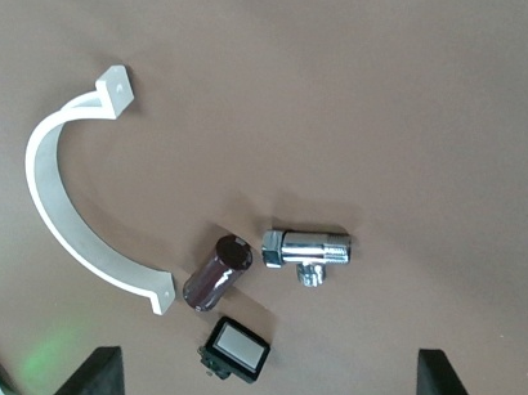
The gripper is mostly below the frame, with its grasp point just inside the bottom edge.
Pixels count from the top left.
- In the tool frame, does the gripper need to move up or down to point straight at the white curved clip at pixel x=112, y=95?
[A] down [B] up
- [B]
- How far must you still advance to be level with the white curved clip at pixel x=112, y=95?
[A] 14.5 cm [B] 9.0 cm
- [A]
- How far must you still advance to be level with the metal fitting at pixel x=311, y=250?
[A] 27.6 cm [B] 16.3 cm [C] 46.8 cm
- [B]
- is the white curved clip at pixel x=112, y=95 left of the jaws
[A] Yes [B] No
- [A]
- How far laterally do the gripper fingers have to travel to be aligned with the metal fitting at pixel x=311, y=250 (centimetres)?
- Right by 1.6 cm.
